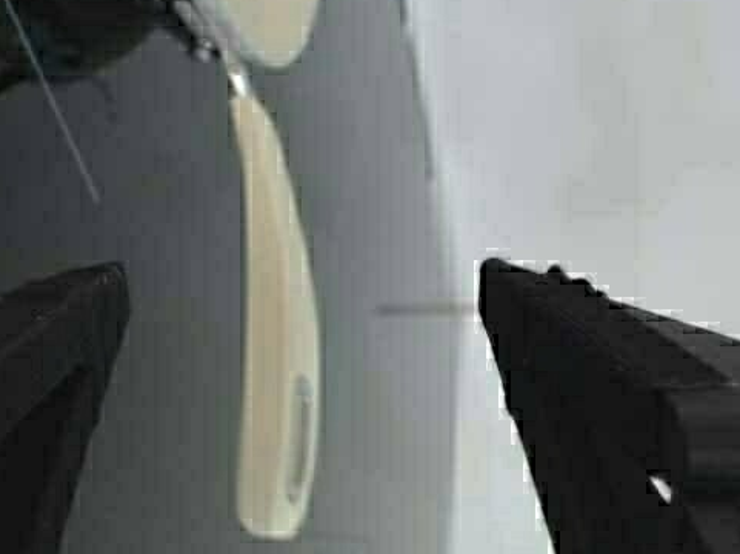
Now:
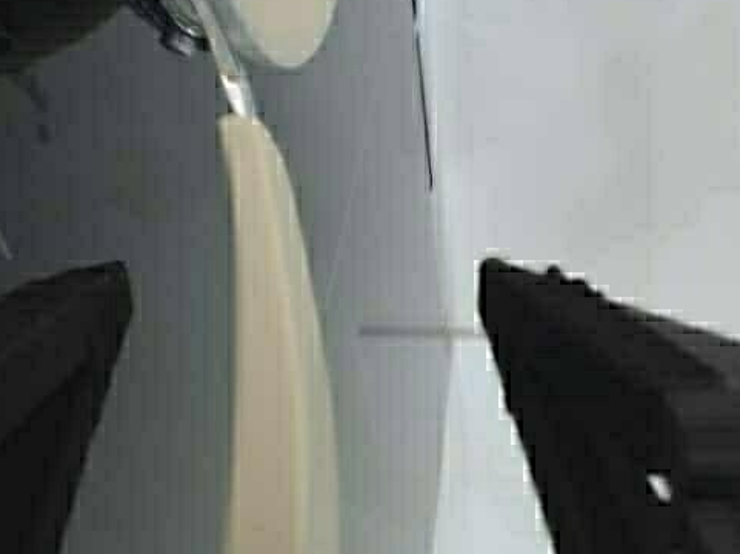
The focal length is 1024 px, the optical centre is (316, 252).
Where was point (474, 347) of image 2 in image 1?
hidden
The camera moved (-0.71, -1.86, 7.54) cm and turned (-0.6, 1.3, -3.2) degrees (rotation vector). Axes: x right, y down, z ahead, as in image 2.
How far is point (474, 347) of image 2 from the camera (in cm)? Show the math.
In image 1: hidden, so can't triangulate
Depth ≈ 87.6 cm
